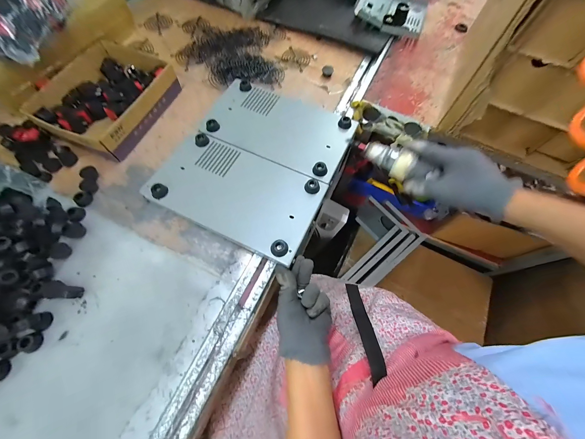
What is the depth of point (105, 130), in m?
0.44
